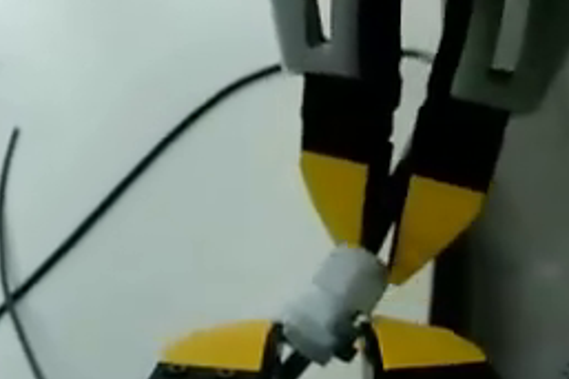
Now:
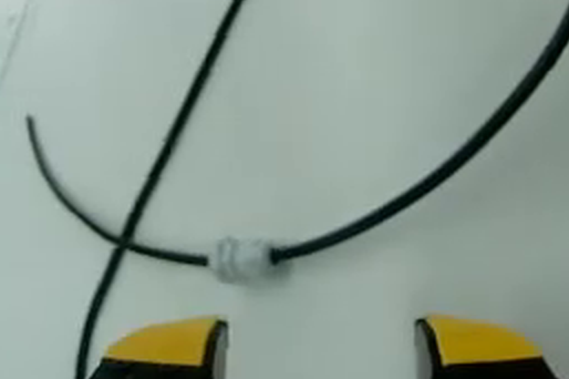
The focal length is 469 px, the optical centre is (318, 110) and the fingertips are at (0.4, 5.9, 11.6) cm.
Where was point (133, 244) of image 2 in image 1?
[11, 308]
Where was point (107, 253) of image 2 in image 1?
out of view
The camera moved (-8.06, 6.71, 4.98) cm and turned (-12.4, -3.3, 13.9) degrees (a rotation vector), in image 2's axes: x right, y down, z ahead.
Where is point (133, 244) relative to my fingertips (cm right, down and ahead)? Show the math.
In image 1: (11, 308)
Lens distortion: too large to triangulate
Depth by eye ≈ 25.6 cm
Right of the camera ≈ -11.0 cm
Down from the camera ≈ 8.0 cm
From the fingertips = (right, down, depth) − fingertips = (-11.0, 8.0, 25.6) − (0.4, 5.9, 11.6) = (-11.4, 2.1, 14.0) cm
Between the fingers? no
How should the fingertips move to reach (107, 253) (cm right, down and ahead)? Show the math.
In image 1: out of view, so can't triangulate
Depth by eye ≈ 26.7 cm
Right of the camera ≈ -13.5 cm
Down from the camera ≈ 9.1 cm
From the fingertips = (right, down, depth) − fingertips = (-13.5, 9.1, 26.7) − (0.4, 5.9, 11.6) = (-13.9, 3.2, 15.1) cm
Between the fingers? no
